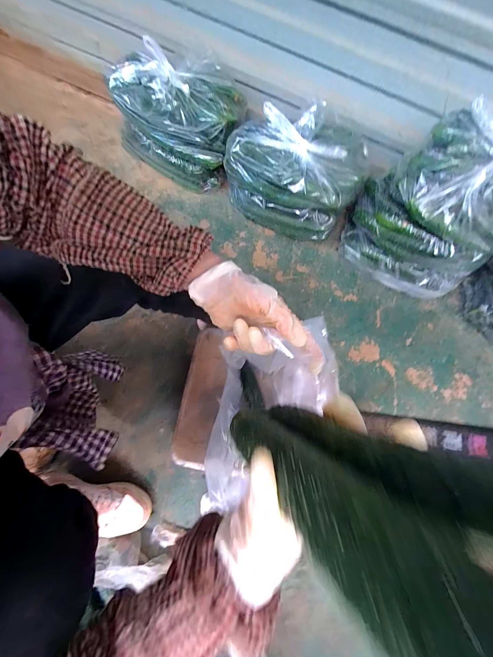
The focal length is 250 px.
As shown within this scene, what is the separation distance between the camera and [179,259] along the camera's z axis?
245 mm

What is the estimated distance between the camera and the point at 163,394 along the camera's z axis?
0.687 m

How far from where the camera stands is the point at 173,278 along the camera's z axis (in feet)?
0.824

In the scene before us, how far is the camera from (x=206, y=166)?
32.47 inches

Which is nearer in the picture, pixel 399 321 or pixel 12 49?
pixel 399 321

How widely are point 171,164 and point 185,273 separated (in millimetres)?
810

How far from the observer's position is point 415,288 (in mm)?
759

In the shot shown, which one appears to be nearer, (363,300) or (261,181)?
(261,181)

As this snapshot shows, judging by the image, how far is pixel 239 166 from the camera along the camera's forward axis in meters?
0.711

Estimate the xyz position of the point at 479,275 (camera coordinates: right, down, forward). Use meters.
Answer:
(0.709, -0.163, 0.782)

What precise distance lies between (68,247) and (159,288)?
9.4cm

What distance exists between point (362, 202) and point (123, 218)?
0.725 m

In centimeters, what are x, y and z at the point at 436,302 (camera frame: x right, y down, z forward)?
(63.5, -9.2, 85.8)

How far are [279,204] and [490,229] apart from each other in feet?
1.618

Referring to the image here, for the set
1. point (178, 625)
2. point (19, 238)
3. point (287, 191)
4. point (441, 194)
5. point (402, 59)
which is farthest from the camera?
point (402, 59)

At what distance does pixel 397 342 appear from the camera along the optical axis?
2.587 ft

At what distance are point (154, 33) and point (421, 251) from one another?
55.54 inches

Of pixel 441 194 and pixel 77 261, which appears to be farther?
pixel 441 194

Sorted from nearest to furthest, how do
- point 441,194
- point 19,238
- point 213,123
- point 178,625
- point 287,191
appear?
point 178,625 < point 19,238 < point 441,194 < point 287,191 < point 213,123

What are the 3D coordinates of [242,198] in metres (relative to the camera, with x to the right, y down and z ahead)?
(-0.016, -0.436, 0.833)

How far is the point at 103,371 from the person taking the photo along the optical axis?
0.480 m

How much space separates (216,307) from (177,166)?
800 mm

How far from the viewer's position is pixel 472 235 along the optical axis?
575 mm
